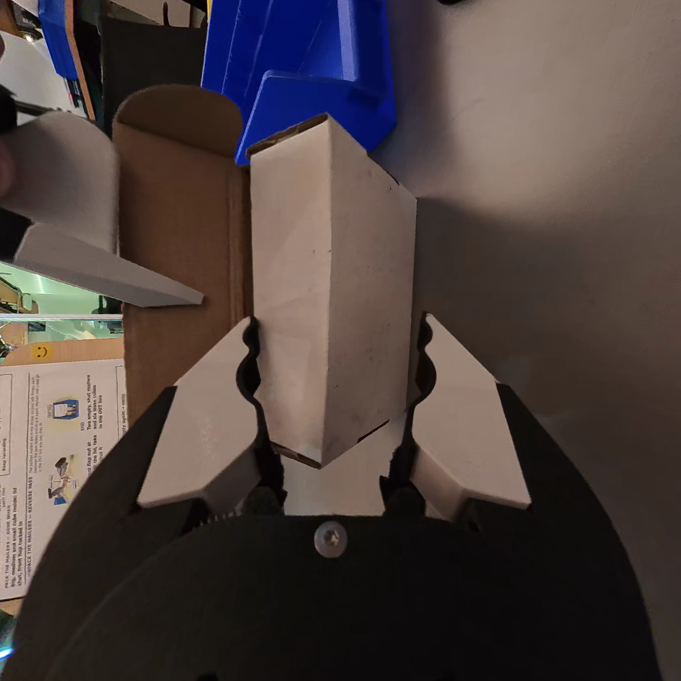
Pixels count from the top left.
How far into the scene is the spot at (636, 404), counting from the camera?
~11.0 cm.
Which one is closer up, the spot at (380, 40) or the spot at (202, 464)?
The spot at (202, 464).
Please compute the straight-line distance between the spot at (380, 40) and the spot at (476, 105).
~8.6 cm.
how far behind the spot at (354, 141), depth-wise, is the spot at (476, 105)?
~3.2 cm.
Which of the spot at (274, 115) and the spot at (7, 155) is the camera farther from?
The spot at (274, 115).
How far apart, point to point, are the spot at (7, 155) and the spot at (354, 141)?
~12.2 cm.
